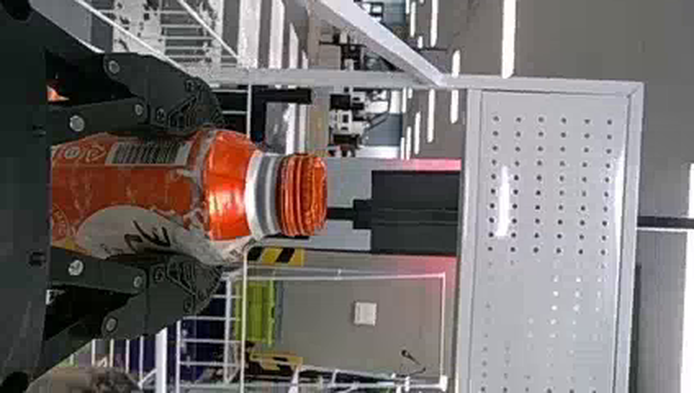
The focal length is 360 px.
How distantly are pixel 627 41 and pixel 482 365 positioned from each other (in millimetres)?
2631

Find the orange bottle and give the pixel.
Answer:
(175,189)

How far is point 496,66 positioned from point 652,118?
267.3 centimetres

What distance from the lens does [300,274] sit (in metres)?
2.131

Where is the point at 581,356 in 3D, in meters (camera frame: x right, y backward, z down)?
(0.263, -0.393, 0.181)

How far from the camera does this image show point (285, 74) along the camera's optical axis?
39.5cm

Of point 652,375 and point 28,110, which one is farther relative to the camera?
point 652,375

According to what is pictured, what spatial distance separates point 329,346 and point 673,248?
6.173 ft

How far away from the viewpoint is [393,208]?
136.1 centimetres

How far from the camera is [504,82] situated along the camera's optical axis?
15.20 inches

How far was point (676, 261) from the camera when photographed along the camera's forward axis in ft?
5.747

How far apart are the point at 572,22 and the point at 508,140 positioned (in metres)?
3.155

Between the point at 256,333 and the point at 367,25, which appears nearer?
the point at 367,25

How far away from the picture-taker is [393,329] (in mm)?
2036

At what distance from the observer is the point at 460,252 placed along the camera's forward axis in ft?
1.296

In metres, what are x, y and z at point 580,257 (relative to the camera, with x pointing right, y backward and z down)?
(0.259, -0.390, 0.070)

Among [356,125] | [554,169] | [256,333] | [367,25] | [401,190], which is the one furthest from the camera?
[356,125]

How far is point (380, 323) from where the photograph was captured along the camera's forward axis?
2.048 metres
